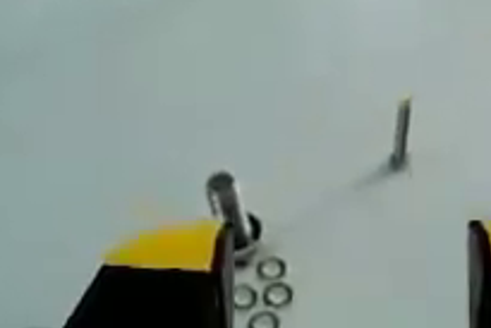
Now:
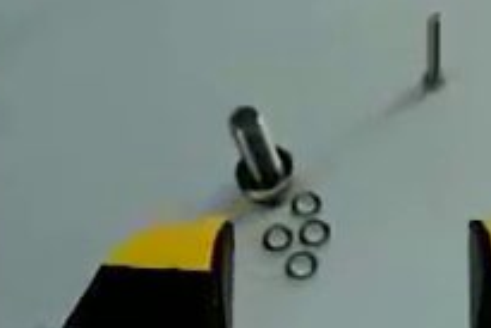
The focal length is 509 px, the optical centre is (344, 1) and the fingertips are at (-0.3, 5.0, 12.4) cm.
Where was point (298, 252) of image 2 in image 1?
[261, 312]
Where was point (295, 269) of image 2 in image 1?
[258, 327]
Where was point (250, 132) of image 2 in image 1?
[225, 196]
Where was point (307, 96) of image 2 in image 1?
[279, 164]
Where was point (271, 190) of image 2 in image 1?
[241, 251]
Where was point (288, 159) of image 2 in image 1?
[258, 225]
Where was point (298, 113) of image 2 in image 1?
[269, 179]
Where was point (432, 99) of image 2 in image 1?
[398, 177]
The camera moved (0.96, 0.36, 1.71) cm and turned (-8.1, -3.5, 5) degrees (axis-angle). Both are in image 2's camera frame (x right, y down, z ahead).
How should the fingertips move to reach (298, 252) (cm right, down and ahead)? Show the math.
Match in image 1: (261, 312)
Lens distortion: too large to triangulate
Depth ~ 25.9 cm
Right of the camera ~ -2.6 cm
Down from the camera ~ 14.1 cm
From the fingertips = (right, down, depth) - fingertips = (-2.6, 14.1, 25.9) - (-0.3, 5.0, 12.4) = (-2.3, 9.1, 13.5) cm
Is that point where the fingertips would close? no
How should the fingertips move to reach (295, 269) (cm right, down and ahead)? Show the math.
Match in image 1: (258, 327)
Lens distortion: too large to triangulate
Depth ~ 25.2 cm
Right of the camera ~ -2.7 cm
Down from the camera ~ 14.8 cm
From the fingertips = (right, down, depth) - fingertips = (-2.7, 14.8, 25.2) - (-0.3, 5.0, 12.4) = (-2.4, 9.8, 12.8) cm
Is that point where the fingertips would close? no
